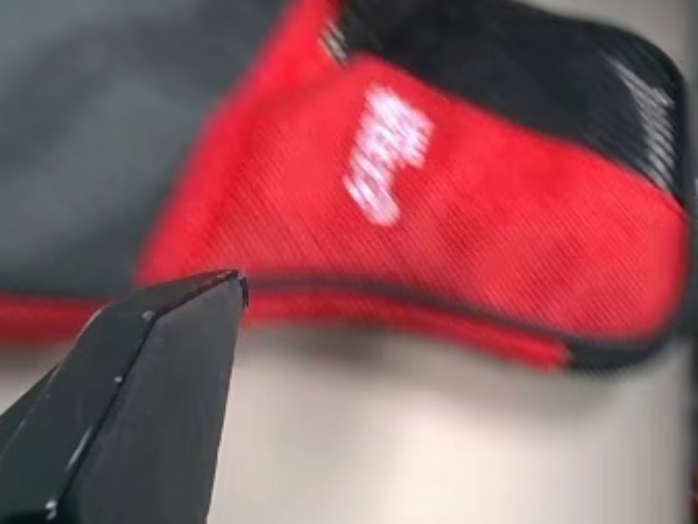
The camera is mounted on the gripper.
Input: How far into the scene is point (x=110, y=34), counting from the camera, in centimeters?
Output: 21.0 centimeters.
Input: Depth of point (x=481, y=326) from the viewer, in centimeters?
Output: 18.3 centimeters.
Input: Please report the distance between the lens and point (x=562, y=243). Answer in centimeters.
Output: 19.4 centimeters.
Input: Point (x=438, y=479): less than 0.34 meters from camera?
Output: Yes.
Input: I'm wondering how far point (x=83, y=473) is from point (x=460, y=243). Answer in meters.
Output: 0.135 meters.
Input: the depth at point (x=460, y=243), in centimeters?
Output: 19.0 centimeters.
